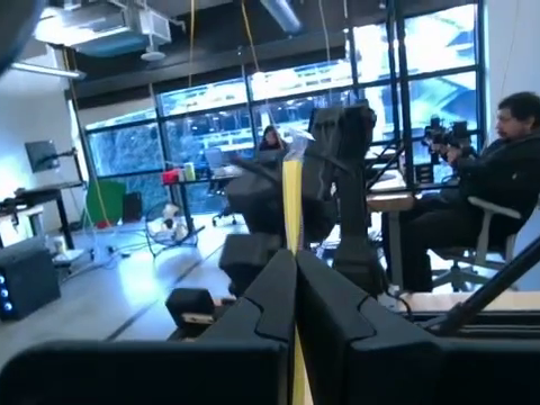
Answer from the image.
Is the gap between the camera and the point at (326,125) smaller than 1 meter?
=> Yes.
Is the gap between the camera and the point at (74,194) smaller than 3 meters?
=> No.
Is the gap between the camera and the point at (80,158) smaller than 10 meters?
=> Yes.
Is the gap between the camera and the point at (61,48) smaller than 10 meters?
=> Yes.
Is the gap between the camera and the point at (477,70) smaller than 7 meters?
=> Yes.
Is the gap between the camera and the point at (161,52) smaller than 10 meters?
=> Yes.
